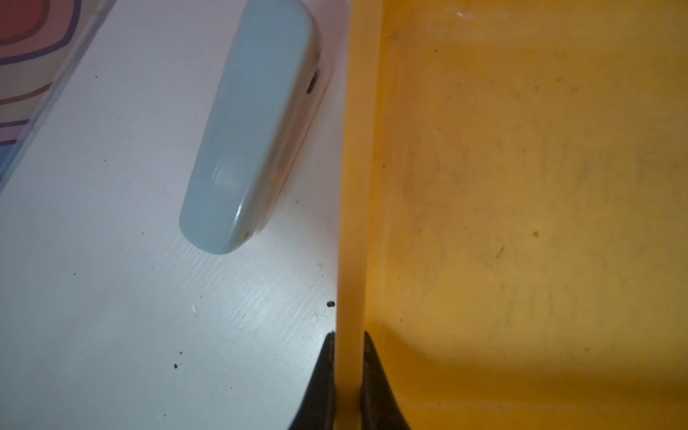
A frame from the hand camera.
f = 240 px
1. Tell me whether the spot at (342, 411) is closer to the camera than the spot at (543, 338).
Yes
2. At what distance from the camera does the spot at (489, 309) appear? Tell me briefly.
13.1 centimetres, roughly.
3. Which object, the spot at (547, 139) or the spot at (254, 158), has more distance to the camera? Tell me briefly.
I think the spot at (547, 139).
